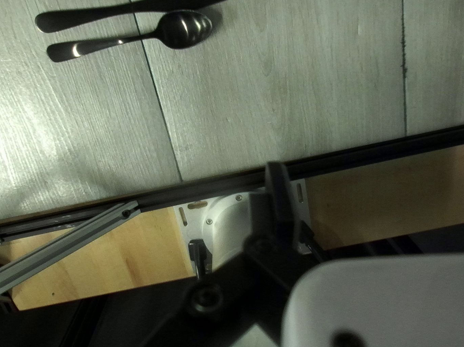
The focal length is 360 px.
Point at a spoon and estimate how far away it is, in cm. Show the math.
Position in the image: (183, 29)
Edge pixels: (47, 50), (212, 24)
Apparent size = √((212 - 47)² + (50 - 24)²) = 167 px
Real size ≈ 19.5 cm
Distance = focal length × real size / apparent size = 360 × 19.5 / 167 = 42.0 cm
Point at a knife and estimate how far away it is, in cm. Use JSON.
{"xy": [52, 20], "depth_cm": 41.1}
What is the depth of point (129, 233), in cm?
52.7
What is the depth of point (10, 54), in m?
0.426
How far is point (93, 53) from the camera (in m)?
0.427
